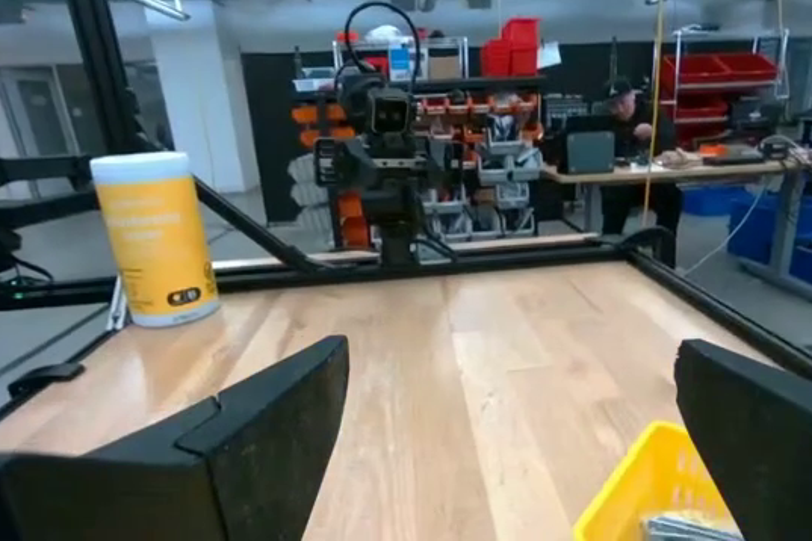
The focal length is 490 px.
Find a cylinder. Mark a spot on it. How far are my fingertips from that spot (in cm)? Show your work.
Where the fingertips would meet: pixel (508, 354), depth ≈ 10.9 cm
Cylinder: pixel (144, 180), depth ≈ 57.2 cm
Ahead = object depth - fingertip depth = 57.2 - 10.9 = 46.3 cm
Right of the fingertips ≈ -38.4 cm
Down from the fingertips ≈ -12.5 cm
Straight-line distance = √(ahead² + right² + down²) = √(46.3² + (-38.4)² + (-12.5)²) = 61.4 cm
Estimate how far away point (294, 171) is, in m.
2.766
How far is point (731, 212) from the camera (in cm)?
348.8
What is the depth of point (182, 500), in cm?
5.3
